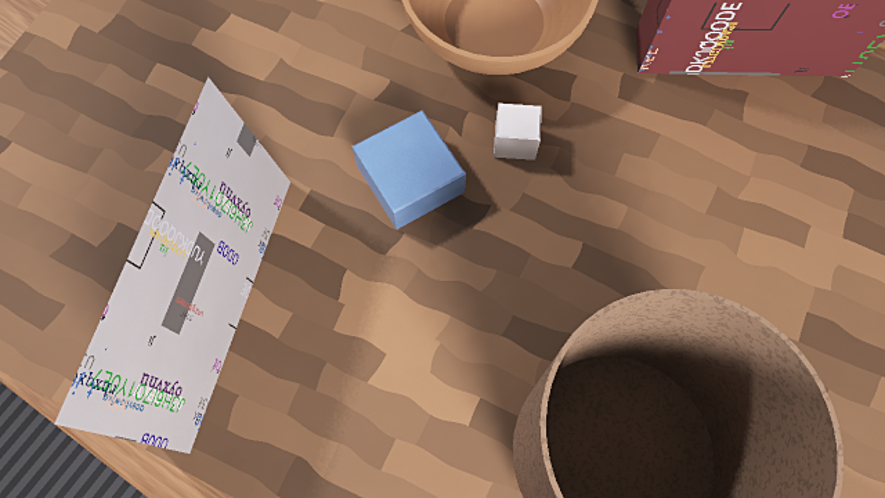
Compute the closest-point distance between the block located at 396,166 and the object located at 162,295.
3.5 centimetres
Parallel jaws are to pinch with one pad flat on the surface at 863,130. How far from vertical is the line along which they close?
0°
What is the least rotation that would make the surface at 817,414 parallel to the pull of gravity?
1°
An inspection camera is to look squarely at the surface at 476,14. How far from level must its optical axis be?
90°
